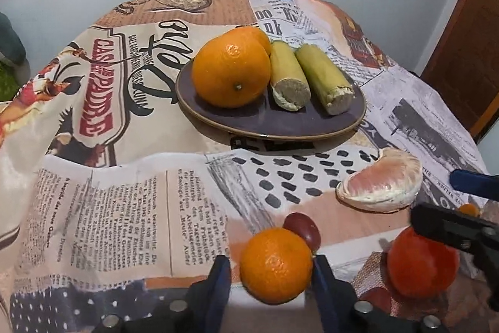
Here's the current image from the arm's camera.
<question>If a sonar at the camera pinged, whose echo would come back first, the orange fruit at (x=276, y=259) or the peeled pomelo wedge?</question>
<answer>the orange fruit</answer>
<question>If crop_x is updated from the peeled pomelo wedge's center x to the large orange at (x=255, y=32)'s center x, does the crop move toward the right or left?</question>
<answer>left</answer>
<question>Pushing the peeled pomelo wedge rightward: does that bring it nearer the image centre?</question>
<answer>no</answer>
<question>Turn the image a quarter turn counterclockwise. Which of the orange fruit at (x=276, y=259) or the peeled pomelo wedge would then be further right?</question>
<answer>the orange fruit</answer>
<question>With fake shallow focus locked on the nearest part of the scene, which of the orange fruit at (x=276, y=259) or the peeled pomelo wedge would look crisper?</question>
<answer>the orange fruit</answer>
